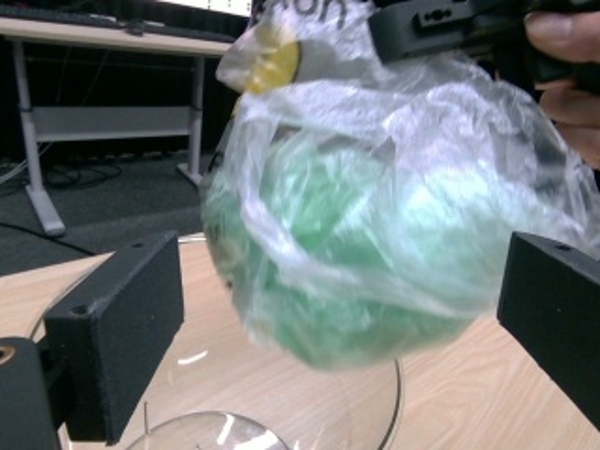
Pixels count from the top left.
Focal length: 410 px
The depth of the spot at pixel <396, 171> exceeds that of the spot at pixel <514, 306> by five centimetres.
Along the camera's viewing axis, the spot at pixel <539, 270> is nine centimetres out.
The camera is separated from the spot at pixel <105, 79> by two hundred two centimetres.
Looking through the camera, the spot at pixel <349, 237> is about fourteen centimetres away.
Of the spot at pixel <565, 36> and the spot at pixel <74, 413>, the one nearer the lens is the spot at pixel <74, 413>.
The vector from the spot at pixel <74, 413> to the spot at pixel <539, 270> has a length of nine centimetres.
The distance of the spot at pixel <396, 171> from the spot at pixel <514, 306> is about seven centimetres.
